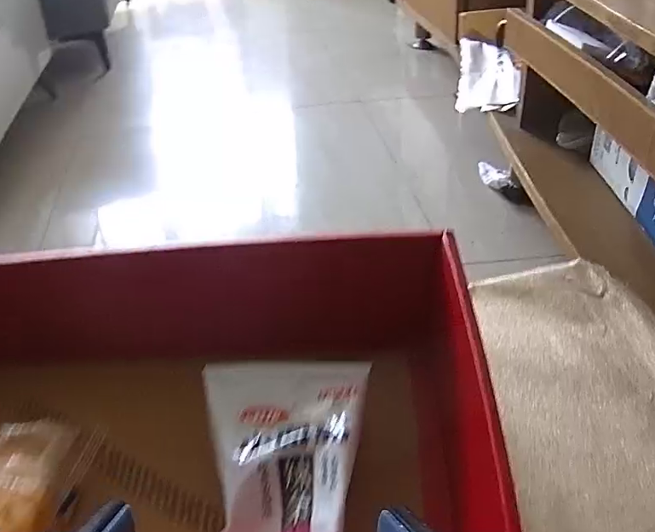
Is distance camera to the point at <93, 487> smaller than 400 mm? yes
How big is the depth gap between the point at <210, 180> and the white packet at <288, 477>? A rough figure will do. ~817 mm
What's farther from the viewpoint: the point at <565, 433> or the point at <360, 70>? the point at <360, 70>
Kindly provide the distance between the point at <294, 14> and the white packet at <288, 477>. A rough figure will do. ~1906 mm
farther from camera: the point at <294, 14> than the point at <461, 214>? yes
